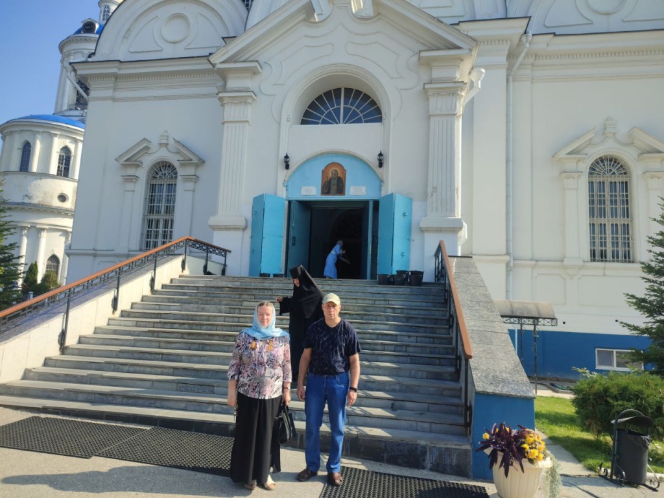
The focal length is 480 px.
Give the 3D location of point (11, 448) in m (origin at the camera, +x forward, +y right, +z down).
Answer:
(5.08, -3.36, 2.09)

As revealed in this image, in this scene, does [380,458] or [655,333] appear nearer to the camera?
[380,458]

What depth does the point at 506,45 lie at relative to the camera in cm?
1438

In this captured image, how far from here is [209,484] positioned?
4355 mm

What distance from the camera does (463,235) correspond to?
12578mm

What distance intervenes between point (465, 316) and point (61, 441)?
17.1 ft

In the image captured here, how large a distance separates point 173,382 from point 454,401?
385 centimetres

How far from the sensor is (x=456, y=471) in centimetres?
501

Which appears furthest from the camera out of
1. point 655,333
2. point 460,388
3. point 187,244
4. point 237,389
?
point 187,244

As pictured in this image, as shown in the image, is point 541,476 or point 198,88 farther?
point 198,88

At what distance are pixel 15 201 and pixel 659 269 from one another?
1557 inches

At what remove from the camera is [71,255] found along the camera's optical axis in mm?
16672

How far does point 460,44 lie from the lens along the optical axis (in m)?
12.3

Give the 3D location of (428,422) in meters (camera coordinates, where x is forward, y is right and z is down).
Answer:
(5.65, 1.13, 2.02)

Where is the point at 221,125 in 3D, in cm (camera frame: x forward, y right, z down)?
(1622, -370, -414)

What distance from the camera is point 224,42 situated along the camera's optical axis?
652 inches

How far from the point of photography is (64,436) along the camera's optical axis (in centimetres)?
547

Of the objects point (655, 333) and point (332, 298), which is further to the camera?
point (655, 333)

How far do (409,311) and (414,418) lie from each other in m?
3.33

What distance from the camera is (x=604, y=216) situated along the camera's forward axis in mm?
13977

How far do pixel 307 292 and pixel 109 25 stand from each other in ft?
55.5

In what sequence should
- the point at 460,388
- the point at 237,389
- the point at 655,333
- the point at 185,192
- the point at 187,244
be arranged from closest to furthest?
1. the point at 237,389
2. the point at 460,388
3. the point at 655,333
4. the point at 187,244
5. the point at 185,192

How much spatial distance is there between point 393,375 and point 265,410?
9.94 ft
